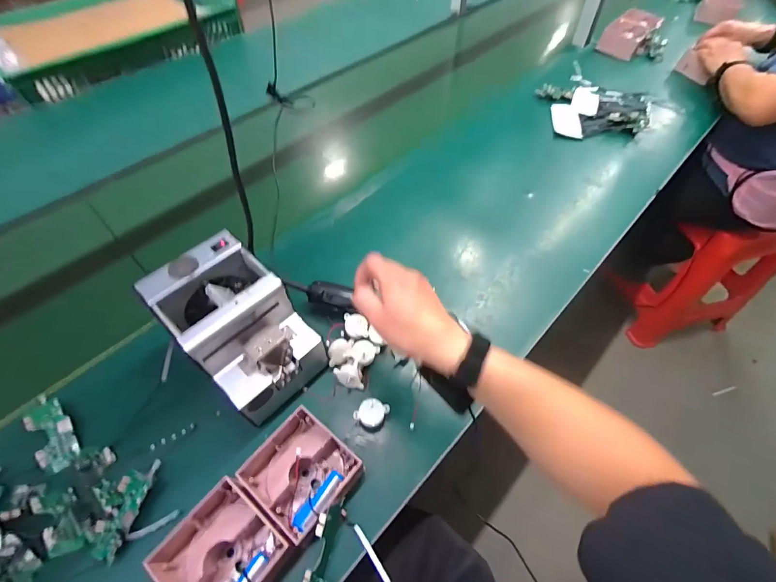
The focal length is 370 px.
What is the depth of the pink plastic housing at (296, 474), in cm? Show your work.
Endpoints: (337, 437), (265, 512)
True size ≈ 12.2 cm
Apparent size = √((337 − 265)² + (512 − 437)²) = 104 px
Distance from the camera = focal length × true size ÷ apparent size = 370 × 12.2 ÷ 104 = 43.4 cm
